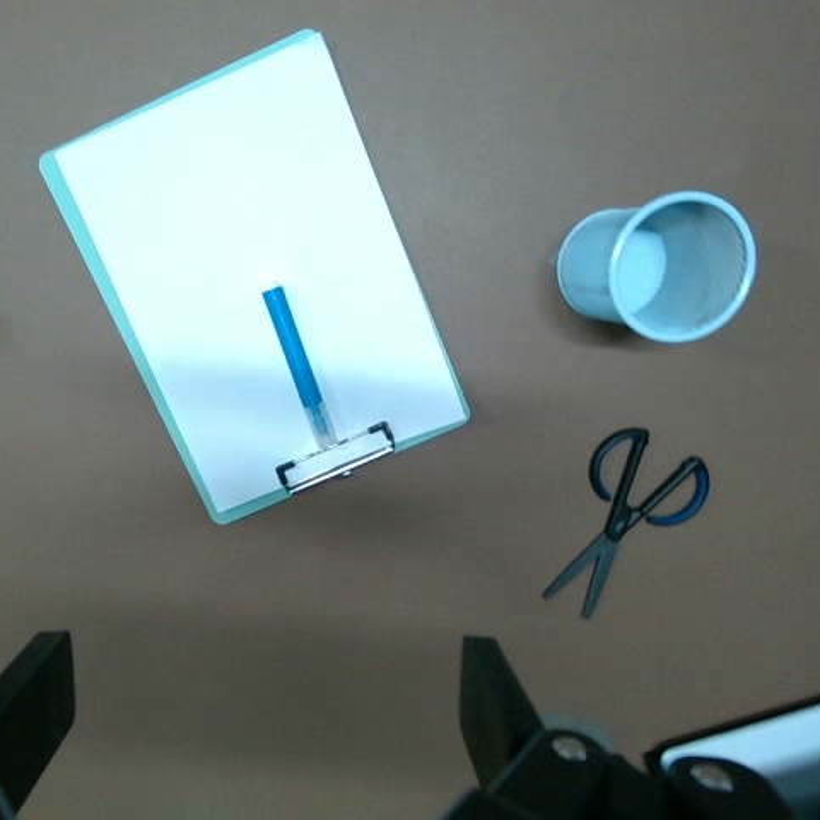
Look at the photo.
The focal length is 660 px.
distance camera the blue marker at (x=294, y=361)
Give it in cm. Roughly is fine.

The distance from the camera to the blue marker at (x=294, y=361) is 50 centimeters.

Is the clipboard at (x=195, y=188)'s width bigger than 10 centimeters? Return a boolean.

true

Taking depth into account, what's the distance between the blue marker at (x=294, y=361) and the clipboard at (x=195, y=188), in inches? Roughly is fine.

From the blue marker at (x=294, y=361) to the clipboard at (x=195, y=188) it is 6 inches.

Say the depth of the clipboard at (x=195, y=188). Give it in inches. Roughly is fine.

In this image, the depth of the clipboard at (x=195, y=188) is roughly 19 inches.

